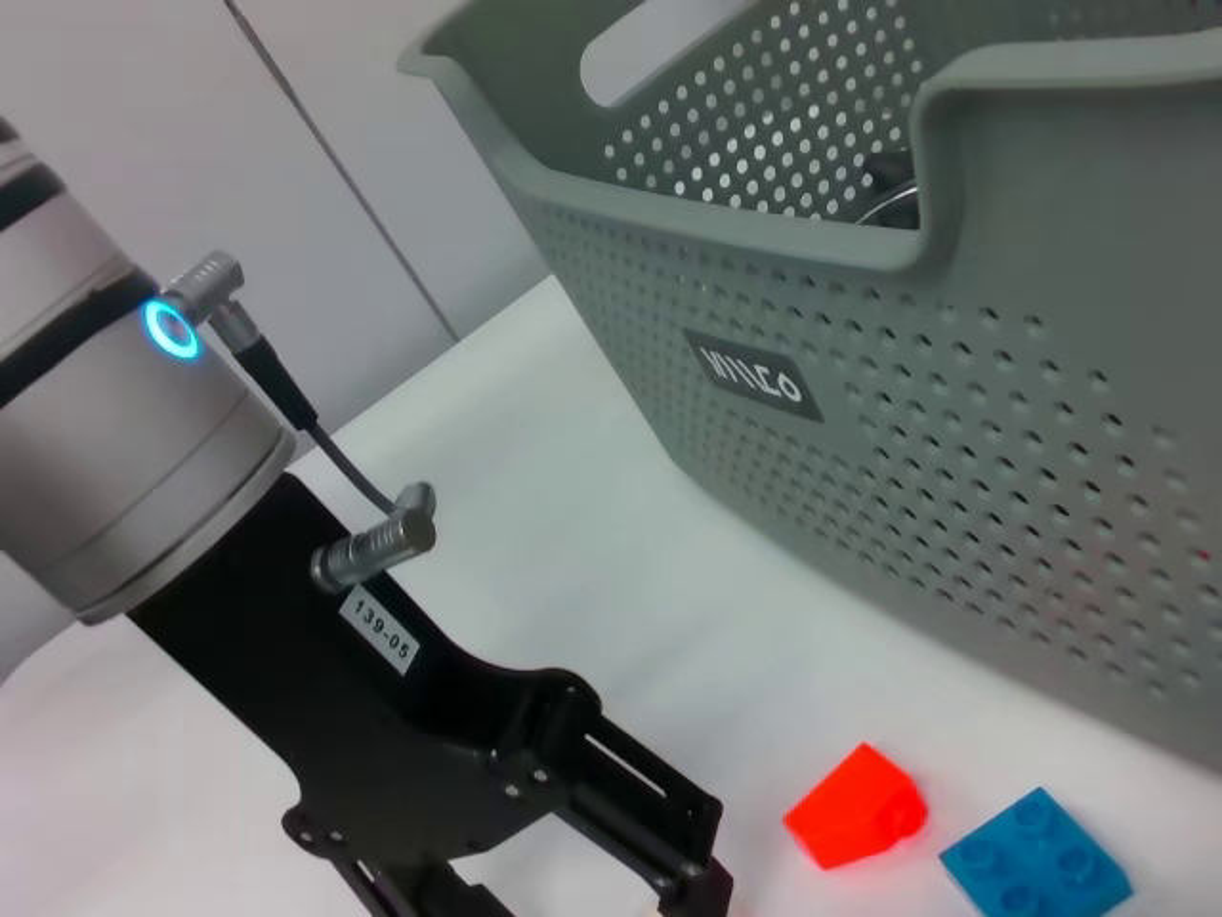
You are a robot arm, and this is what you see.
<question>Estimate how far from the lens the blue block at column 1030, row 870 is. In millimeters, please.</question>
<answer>270 mm</answer>
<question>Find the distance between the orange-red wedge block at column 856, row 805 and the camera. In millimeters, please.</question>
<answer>297 mm</answer>
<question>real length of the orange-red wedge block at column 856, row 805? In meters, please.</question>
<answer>0.033 m</answer>
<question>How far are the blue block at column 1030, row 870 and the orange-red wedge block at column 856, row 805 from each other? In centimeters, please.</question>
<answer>4.5 cm</answer>
